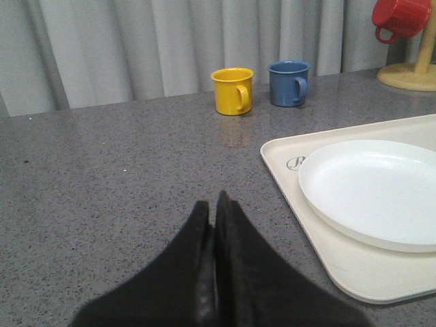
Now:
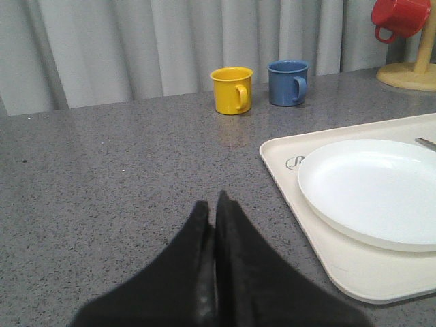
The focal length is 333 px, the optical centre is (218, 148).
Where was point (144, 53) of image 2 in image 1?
[145, 54]
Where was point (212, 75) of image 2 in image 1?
[213, 75]
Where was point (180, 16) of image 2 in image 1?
[181, 16]
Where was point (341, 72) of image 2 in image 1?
[342, 73]
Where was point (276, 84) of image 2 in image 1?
[277, 85]
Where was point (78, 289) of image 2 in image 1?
[80, 289]
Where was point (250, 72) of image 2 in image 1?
[251, 73]
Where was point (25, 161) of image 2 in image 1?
[26, 161]
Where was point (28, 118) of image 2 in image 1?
[30, 119]
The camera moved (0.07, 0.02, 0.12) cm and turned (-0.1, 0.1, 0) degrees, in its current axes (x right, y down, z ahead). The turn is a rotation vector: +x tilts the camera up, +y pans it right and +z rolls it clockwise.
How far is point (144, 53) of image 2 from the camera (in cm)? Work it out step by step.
Same point in image 1: (145, 54)
Lens distortion: small
With the camera's turn undone = (145, 54) rotated by (0.1, -0.1, 0) degrees = (144, 53)
Disparity in x = 144 - 144 = 0 px, too small to triangulate
Estimated depth ≈ 68.8 cm
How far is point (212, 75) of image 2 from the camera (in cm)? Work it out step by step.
Same point in image 1: (213, 75)
Lens distortion: small
With the camera's turn undone = (213, 75) rotated by (0.1, -0.1, 0) degrees = (212, 74)
Disparity in y = 74 - 75 = -1 px, too small to triangulate
Estimated depth ≈ 60.6 cm
